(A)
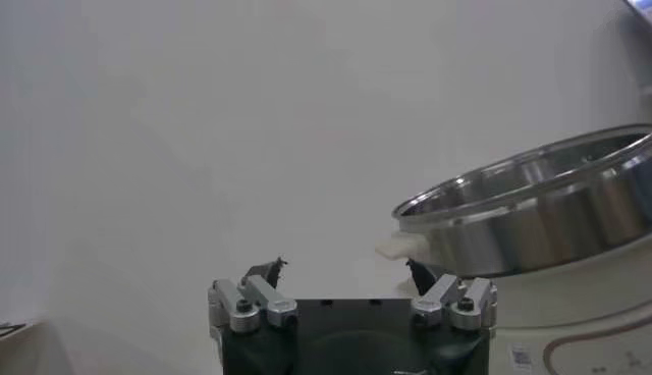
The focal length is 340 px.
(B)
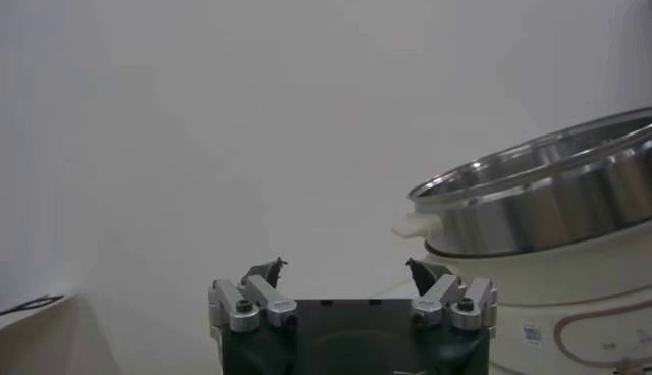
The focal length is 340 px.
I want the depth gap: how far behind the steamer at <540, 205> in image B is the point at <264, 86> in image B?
39.4 cm
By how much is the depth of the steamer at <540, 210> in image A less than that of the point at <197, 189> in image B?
39.6 cm
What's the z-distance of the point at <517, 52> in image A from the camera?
81.9 cm
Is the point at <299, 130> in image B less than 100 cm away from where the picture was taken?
Yes
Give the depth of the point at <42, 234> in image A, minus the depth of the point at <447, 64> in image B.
-14.5 cm
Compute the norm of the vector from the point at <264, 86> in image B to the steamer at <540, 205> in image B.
55.7 cm
